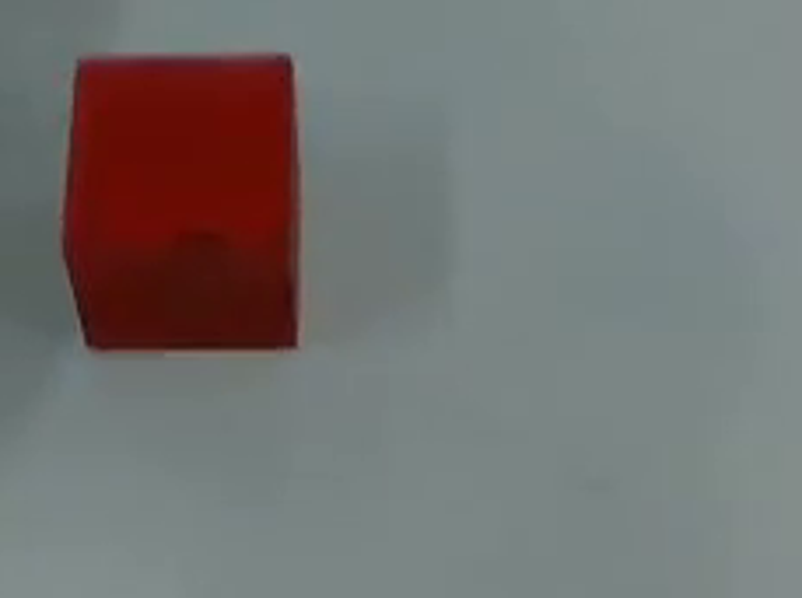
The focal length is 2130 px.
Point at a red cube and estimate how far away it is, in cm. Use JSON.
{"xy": [183, 197], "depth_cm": 45.1}
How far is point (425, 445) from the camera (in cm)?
47.6
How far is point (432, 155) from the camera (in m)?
0.514
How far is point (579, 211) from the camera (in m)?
0.505
